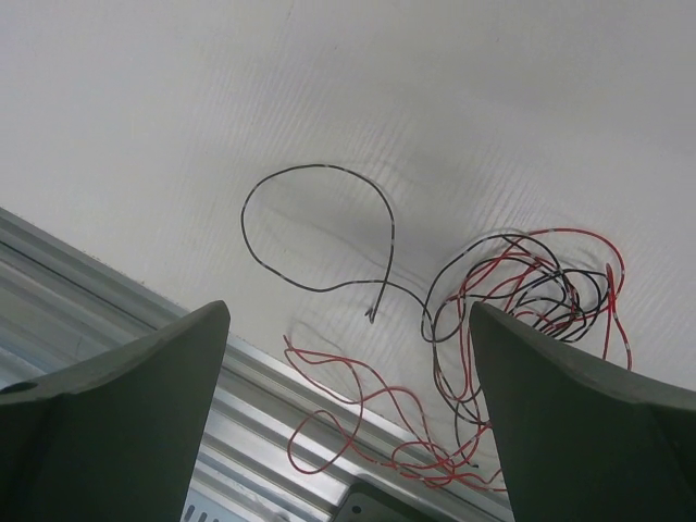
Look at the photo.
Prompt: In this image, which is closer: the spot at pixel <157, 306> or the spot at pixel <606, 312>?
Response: The spot at pixel <606, 312>.

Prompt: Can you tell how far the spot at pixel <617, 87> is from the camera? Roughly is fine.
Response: 22 cm.

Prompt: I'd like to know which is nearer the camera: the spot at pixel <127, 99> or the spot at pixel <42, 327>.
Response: The spot at pixel <127, 99>.

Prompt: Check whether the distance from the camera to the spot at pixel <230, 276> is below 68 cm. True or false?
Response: True.

